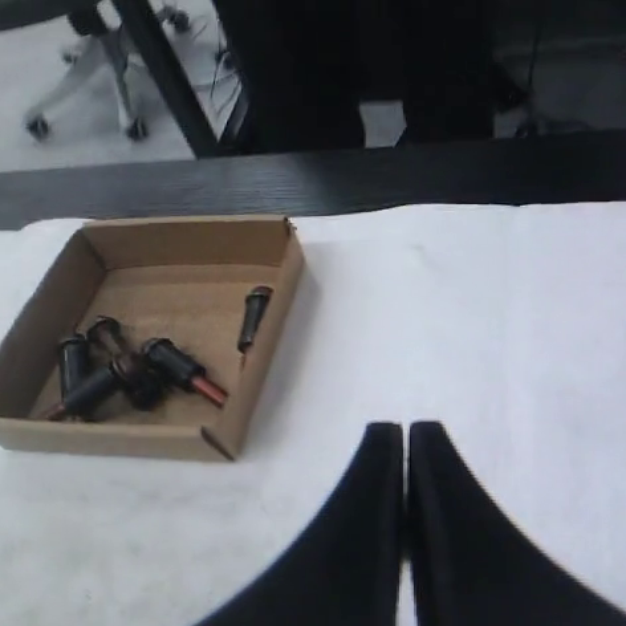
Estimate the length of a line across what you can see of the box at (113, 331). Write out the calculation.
True span ≈ 16.5 cm
Edges: (13, 326), (277, 341)
Apparent span = √((277 − 13)² + (341 − 326)²) = 264 px
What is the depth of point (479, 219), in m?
0.430
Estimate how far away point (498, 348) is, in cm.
36.7
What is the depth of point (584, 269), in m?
0.391
